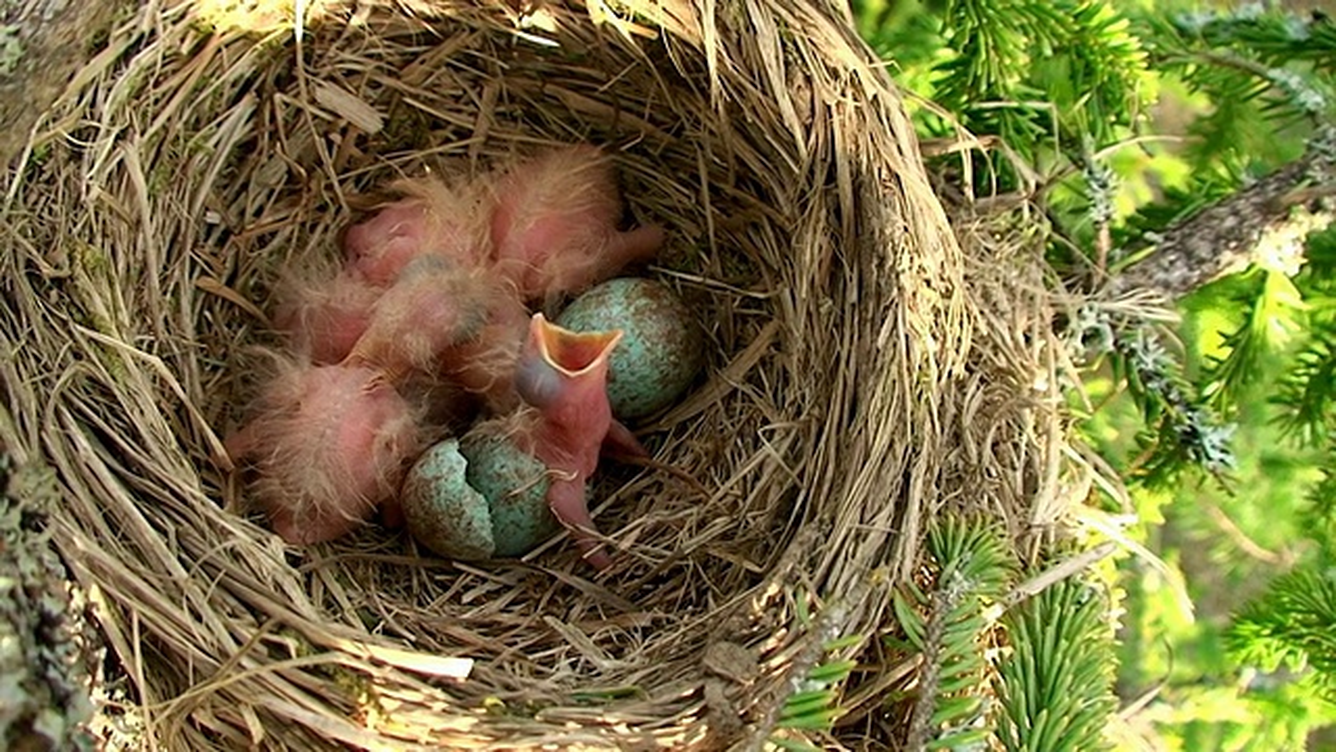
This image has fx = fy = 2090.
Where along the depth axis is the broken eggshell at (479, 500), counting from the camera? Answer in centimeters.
The broken eggshell at (479, 500) sits about 31.4cm away.
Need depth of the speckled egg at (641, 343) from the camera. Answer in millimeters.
Close to 324mm.
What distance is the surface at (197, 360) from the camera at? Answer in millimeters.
Estimated at 317mm.
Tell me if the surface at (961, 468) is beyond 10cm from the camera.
yep
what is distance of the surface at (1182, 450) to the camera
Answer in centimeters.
Depth: 31.7cm.
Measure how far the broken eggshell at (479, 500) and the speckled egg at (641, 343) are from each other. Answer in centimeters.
~3.5cm
